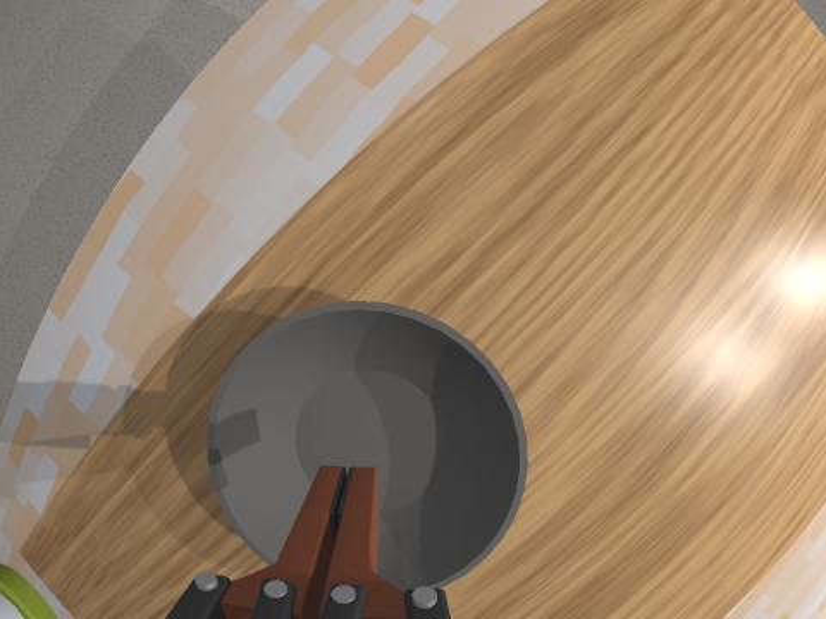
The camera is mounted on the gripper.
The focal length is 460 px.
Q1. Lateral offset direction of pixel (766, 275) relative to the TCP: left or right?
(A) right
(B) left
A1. (A)

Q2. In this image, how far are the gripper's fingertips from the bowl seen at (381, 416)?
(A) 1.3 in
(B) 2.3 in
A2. (B)

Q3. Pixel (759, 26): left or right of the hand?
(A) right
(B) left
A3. (A)

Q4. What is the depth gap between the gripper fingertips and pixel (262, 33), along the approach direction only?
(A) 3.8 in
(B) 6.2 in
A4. (A)

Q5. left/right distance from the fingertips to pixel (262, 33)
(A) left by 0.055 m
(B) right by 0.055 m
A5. (A)

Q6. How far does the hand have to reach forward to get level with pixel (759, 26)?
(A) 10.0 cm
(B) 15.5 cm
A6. (A)

